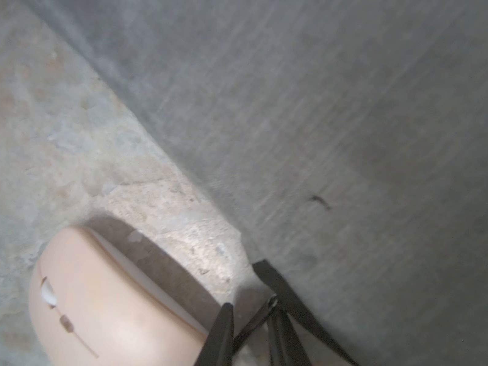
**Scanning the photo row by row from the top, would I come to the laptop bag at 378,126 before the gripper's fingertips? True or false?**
True

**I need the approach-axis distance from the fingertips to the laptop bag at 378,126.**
7 mm

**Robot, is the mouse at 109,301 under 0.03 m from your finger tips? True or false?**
False

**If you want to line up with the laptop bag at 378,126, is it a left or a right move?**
Right

